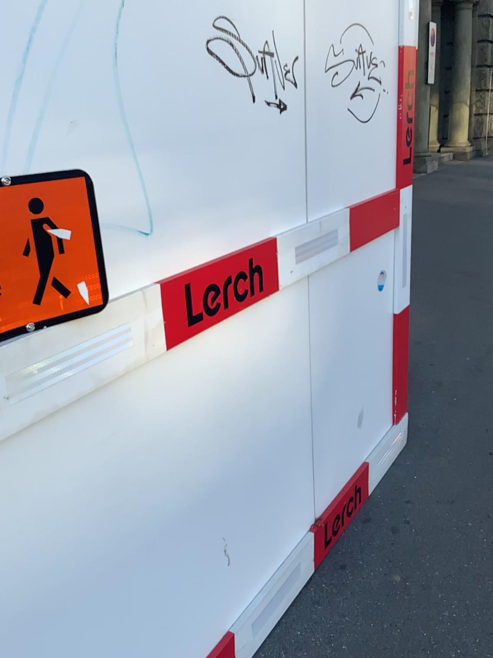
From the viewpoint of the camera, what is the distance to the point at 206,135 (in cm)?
153

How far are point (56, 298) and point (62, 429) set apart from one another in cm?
25

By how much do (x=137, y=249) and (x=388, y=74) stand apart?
1.48m

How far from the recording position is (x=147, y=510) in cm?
151

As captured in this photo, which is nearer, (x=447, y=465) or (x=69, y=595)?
(x=69, y=595)

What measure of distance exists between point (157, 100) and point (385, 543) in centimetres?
169

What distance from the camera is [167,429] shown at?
5.05ft

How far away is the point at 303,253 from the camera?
6.61ft

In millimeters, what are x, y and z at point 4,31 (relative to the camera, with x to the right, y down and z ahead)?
(-362, -445, 1047)

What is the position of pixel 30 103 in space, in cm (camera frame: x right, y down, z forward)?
(-34, -36, 110)

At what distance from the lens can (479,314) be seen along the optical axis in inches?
180

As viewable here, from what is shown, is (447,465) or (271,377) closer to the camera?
(271,377)

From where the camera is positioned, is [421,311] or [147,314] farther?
[421,311]

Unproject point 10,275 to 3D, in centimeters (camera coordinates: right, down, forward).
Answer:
(-37, -8, 109)

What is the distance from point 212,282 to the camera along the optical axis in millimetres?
1606

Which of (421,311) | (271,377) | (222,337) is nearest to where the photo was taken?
(222,337)

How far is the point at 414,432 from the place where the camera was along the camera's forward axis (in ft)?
10.3

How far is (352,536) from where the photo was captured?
2.42 meters

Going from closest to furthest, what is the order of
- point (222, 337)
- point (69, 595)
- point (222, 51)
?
point (69, 595), point (222, 51), point (222, 337)

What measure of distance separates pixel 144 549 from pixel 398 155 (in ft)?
5.67

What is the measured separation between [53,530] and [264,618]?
3.21ft

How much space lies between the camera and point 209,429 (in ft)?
5.55

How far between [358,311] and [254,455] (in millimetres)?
757
